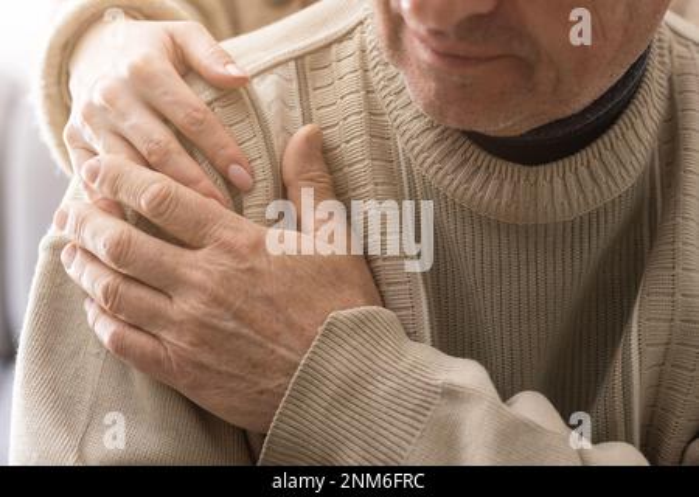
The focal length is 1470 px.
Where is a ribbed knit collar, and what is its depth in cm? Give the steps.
Pixel: (519, 180)
Edge pixels: (398, 143), (653, 152)
Size in pixels = sqrt((653 - 398)^2 + (152 - 143)^2) = 255 px
Actual size: about 17.0 cm
Depth = focal length * actual size / size in pixels = 1470 * 17.0 / 255 = 98.0 cm
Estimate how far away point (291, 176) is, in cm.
96.7
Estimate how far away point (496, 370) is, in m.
1.034
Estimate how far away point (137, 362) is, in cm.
90.4
